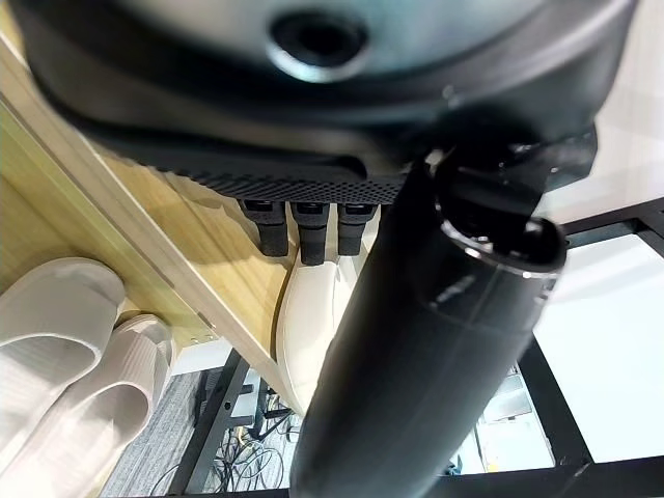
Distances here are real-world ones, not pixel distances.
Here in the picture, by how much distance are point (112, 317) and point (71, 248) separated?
93 mm

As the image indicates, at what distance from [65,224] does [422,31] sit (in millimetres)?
441

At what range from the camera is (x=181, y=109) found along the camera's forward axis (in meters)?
0.047

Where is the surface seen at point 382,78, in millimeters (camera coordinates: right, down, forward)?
(5, -25, 43)

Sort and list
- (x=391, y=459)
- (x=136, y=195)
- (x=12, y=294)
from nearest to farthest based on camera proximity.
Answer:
(x=391, y=459), (x=136, y=195), (x=12, y=294)

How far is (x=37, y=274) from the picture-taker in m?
0.296

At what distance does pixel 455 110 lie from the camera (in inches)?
1.85

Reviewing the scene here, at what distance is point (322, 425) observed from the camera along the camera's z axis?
0.077m

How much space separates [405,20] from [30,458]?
0.421m

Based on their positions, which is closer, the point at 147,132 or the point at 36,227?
the point at 147,132

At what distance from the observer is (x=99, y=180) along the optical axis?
0.100 m

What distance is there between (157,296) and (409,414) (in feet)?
1.369

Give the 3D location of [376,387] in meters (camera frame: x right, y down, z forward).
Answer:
(0.006, 0.026, 0.064)

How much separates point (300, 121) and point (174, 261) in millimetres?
96

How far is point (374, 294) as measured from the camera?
0.202 feet

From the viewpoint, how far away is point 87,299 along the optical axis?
311 millimetres

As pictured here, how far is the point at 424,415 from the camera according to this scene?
6.4 cm

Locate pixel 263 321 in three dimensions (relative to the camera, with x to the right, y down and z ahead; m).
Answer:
(-0.043, 0.031, 0.161)

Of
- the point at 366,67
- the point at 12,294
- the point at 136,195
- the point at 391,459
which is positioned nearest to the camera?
the point at 366,67

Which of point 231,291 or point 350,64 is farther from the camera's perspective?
point 231,291

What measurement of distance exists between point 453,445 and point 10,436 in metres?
0.381

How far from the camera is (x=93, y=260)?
34.4cm
